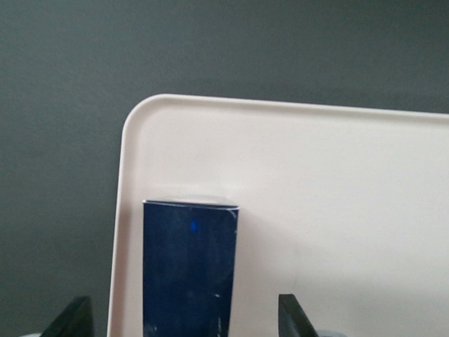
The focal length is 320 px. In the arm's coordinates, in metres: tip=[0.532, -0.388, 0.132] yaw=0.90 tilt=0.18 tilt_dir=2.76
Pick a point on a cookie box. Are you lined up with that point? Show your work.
Cookie box: pixel (188, 287)
Spot straight below the gripper: (189, 276)
Gap right in the image ≈ 0.000 m
Gap up in the image ≈ -0.006 m
Image right, in the arm's axes = (cos(yaw), sin(yaw)) = (cos(0.90), sin(0.90)) = (0.622, 0.783)
Image up, in the arm's axes = (-sin(yaw), cos(yaw)) = (-0.783, 0.622)
Move = gap right × image right + gap up × image up = 0.000 × (0.622, 0.783) + (-0.006) × (-0.783, 0.622) = (0.005, -0.004) m
New position = tip + move = (0.532, -0.388) + (0.005, -0.004) = (0.537, -0.392) m
Length of the move = √(0.005² + (-0.004)²) = 0.006 m
Lined up (within 0.02 m)? 0.006 < 0.02, so yes
